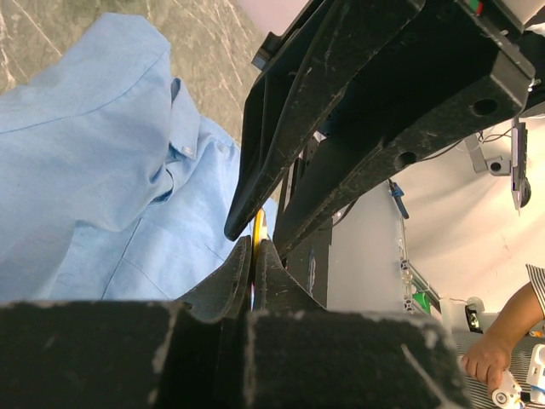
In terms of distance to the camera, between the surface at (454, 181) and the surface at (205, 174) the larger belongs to the surface at (454, 181).
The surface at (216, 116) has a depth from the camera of 48.9 centimeters.
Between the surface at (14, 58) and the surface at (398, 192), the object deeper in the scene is the surface at (398, 192).
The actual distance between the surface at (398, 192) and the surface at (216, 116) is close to 77.4 centimeters.
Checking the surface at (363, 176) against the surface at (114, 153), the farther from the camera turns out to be the surface at (114, 153).
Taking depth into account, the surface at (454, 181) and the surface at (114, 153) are 118.9 centimeters apart.
